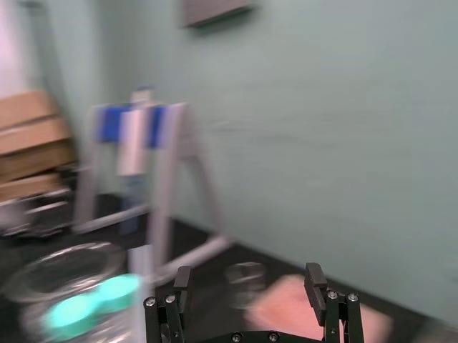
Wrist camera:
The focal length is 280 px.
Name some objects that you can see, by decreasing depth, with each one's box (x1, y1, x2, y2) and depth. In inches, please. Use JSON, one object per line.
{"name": "cardboard box", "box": [0, 174, 62, 202], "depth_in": 61.7}
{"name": "cardboard box", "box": [0, 91, 76, 182], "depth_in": 61.5}
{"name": "white stand", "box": [73, 104, 231, 285], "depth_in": 16.5}
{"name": "clear glass cup", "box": [225, 262, 265, 309], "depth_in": 14.5}
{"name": "clear plastic container", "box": [4, 242, 125, 343], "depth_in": 12.4}
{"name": "pink cloth", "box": [245, 275, 392, 343], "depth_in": 12.3}
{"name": "turquoise lid", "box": [96, 274, 141, 313], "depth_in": 9.4}
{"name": "turquoise lid", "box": [44, 294, 98, 342], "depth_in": 8.5}

